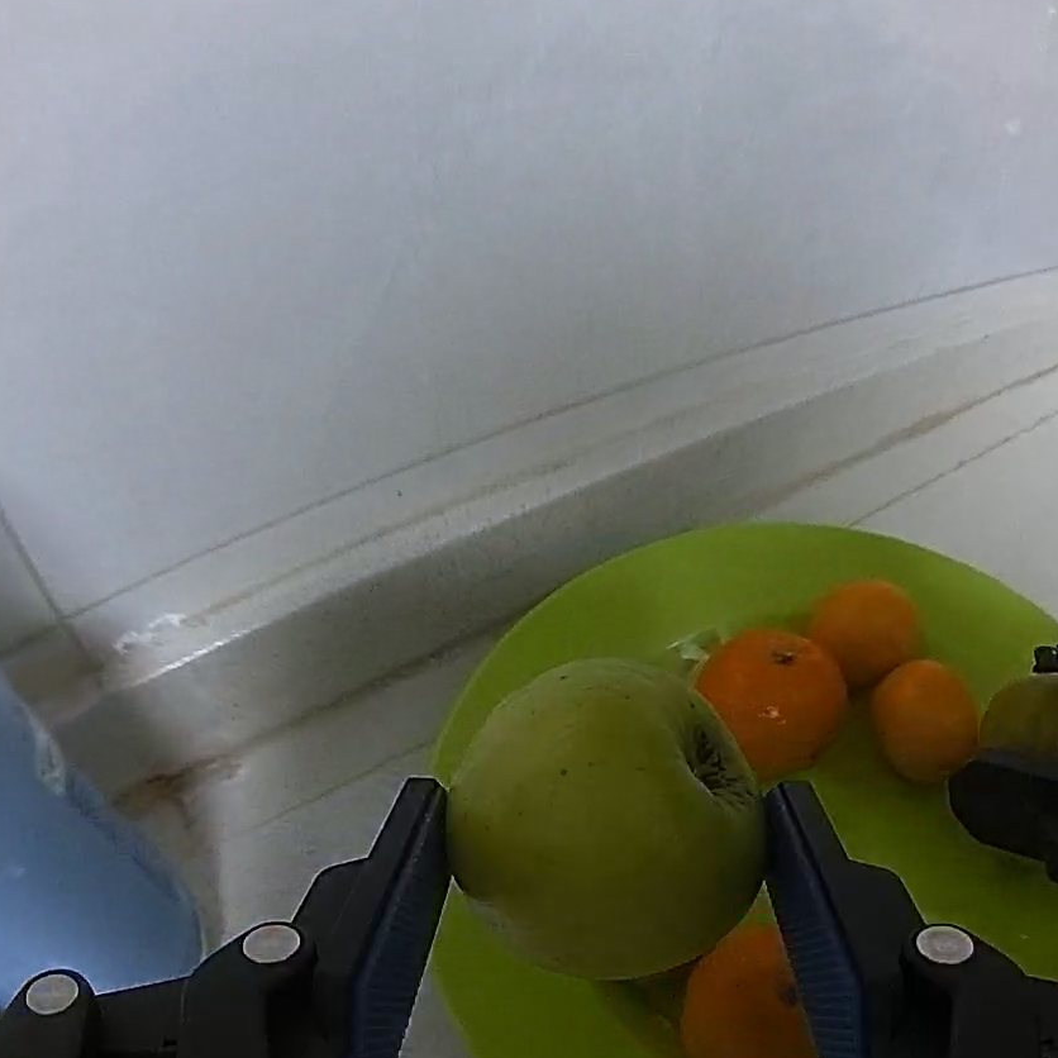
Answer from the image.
<question>Looking through the camera, how would the yellow-green fruit @ [1054, 713] have to move, left/right, up/down and forward/back, to end up at the large green apple @ [604, 810]? I need it in millimetres. No need to be exact.</question>
<answer>79 mm to the left, 7 mm down and 22 mm back</answer>
<question>In this gripper camera view, is the large green apple too wide to fit between fingers that open to 70 mm? True or false?</question>
<answer>False</answer>
